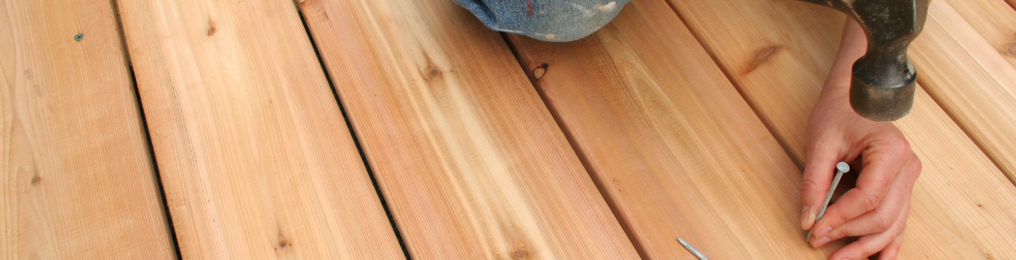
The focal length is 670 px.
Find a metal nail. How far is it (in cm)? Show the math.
Position in the image: (829, 194)
Edges: (806, 241), (844, 163)
Apparent span = sqrt((844 - 806)^2 + (241 - 163)^2) = 87 px
True span: about 7.0 cm
Distance from the camera = focal length * true span / apparent span = 670 * 7.0 / 87 = 53.9 cm
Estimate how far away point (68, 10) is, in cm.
68.2
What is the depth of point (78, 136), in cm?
60.9
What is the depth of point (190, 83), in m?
0.634
